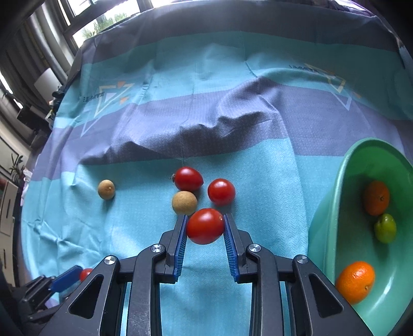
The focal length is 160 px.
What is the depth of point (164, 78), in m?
0.319
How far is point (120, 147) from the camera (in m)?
0.195
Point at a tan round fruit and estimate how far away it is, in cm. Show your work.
Position in the image: (184, 202)
Edges: (171, 202), (197, 203)
Size in the image = √((197 − 171)² + (203 − 202)²) = 26 px
Actual size ≈ 2.7 cm
Depth = focal length × actual size / size in the image = 160 × 2.7 / 26 = 16.6 cm
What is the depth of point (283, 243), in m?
0.111
